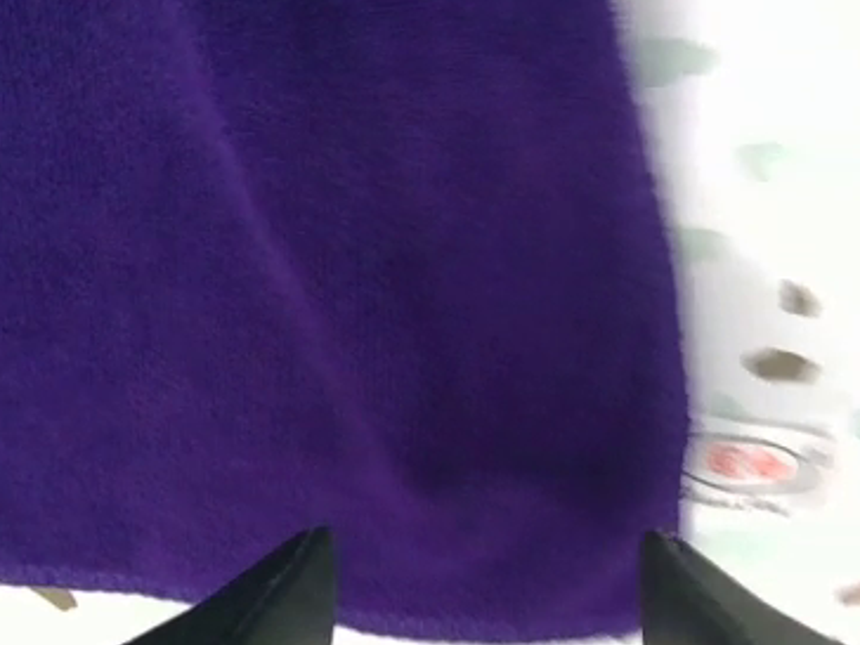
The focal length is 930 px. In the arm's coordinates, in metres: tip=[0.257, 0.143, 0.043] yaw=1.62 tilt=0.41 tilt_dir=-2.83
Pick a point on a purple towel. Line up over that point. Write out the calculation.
Purple towel: at (194, 213)
Where the gripper would land: (503, 467)
Offset right in the image ≈ -0.051 m
Offset up in the image ≈ 0.048 m
Image right, in the arm's axes = (cos(yaw), sin(yaw)) = (cos(1.62), sin(1.62)) = (-0.049, 0.999)
Image up, in the arm's axes = (-sin(yaw), cos(yaw)) = (-0.999, -0.049)
Move = offset right × image right + offset up × image up = -0.051 × (-0.049, 0.999) + 0.048 × (-0.999, -0.049) = (-0.045, -0.053) m
Goal = tip + move = (0.257, 0.143) + (-0.045, -0.053) = (0.212, 0.090) m
Distance to move = √((-0.045)² + (-0.053)²) = 0.070 m
Lined up before moving (within 0.02 m)? 0.070 ≥ 0.02, so no
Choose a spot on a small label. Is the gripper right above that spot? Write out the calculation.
Small label: at (766, 468)
Where the gripper would land: (503, 467)
Offset right in the image ≈ 0.049 m
Offset up in the image ≈ 0.002 m
Image right, in the arm's axes = (cos(yaw), sin(yaw)) = (cos(1.62), sin(1.62)) = (-0.049, 0.999)
Image up, in the arm's axes = (-sin(yaw), cos(yaw)) = (-0.999, -0.049)
Move = offset right × image right + offset up × image up = 0.049 × (-0.049, 0.999) + 0.002 × (-0.999, -0.049) = (-0.004, 0.049) m
Goal = tip + move = (0.257, 0.143) + (-0.004, 0.049) = (0.253, 0.192) m
Distance to move = √((-0.004)² + 0.049²) = 0.049 m
Lined up (within 0.02 m)? 0.049 ≥ 0.02, so no
